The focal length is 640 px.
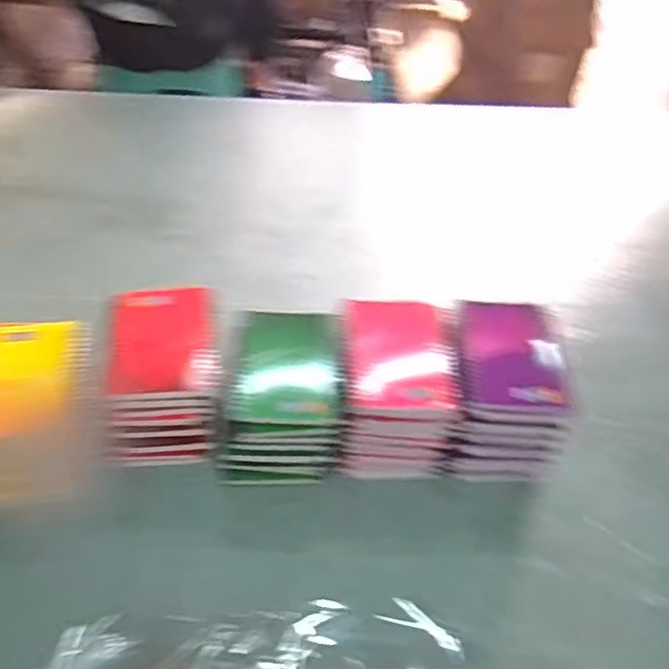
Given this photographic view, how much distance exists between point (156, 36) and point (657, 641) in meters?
1.76

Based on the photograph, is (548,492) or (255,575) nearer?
(255,575)

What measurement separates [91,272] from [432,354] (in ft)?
1.52

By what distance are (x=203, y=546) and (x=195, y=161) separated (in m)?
0.61

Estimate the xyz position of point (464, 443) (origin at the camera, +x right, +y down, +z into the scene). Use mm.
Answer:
(116, 100, 579)

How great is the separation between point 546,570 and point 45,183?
0.83 metres

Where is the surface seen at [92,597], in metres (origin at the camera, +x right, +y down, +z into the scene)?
(-0.209, 0.227, 0.513)

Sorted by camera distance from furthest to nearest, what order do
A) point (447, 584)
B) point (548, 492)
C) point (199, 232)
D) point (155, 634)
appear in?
point (199, 232) → point (548, 492) → point (447, 584) → point (155, 634)

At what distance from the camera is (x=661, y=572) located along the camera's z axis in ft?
1.86

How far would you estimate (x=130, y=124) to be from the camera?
3.326ft

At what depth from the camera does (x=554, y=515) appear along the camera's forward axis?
59.6cm

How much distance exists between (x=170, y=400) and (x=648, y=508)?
1.503ft

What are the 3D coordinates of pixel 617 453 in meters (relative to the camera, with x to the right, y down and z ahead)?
(0.280, 0.120, 0.649)

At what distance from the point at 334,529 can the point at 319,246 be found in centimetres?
40.5

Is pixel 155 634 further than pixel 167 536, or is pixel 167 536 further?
pixel 167 536

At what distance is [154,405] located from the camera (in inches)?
21.70

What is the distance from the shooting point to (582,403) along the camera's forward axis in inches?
26.87

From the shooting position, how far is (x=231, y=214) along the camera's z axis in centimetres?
89.4

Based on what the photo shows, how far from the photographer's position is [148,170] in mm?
944

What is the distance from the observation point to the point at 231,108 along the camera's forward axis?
1036 millimetres

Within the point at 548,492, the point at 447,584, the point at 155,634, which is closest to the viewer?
the point at 155,634

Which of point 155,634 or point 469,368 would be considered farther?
point 469,368

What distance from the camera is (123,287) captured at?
0.80 m
